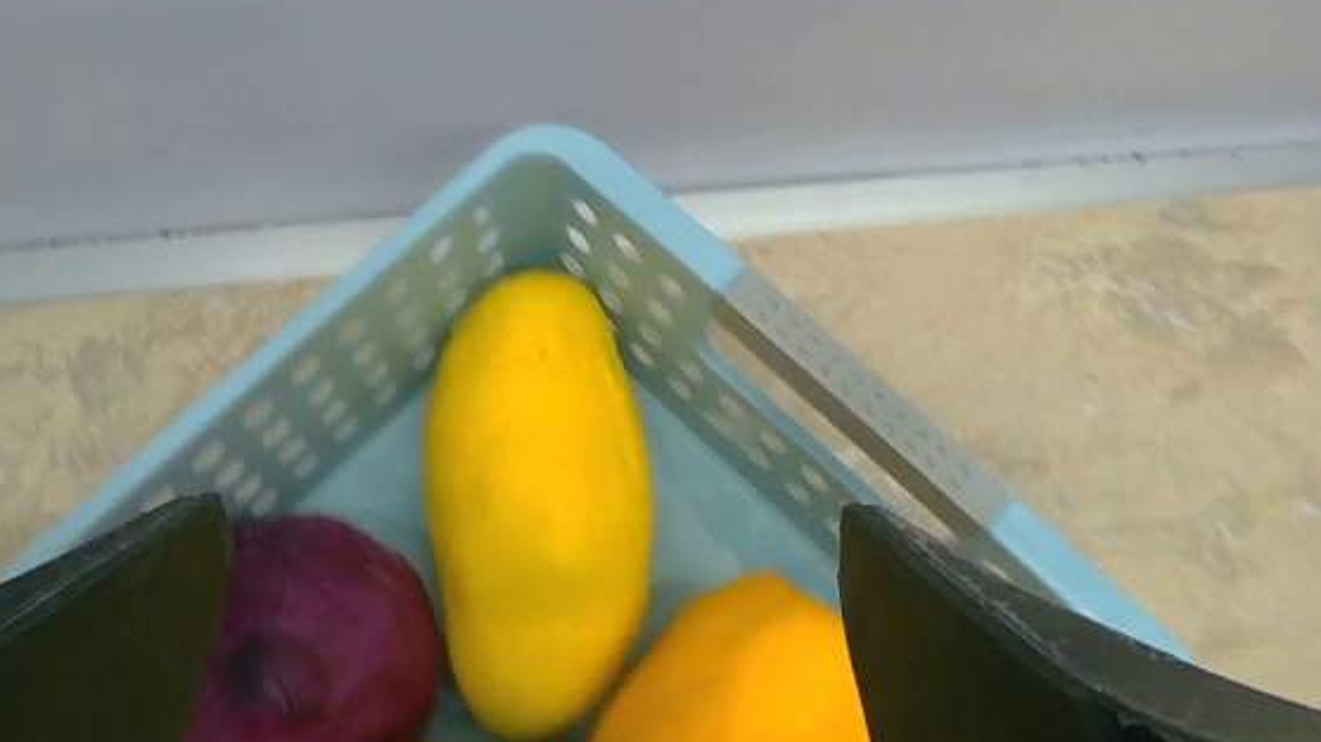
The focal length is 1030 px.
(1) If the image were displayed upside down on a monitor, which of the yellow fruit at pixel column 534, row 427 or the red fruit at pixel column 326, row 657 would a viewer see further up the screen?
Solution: the red fruit
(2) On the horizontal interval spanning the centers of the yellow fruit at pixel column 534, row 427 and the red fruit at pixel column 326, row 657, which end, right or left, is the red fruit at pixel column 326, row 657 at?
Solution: left
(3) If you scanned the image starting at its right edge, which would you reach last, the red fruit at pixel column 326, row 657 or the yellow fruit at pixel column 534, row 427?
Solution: the red fruit
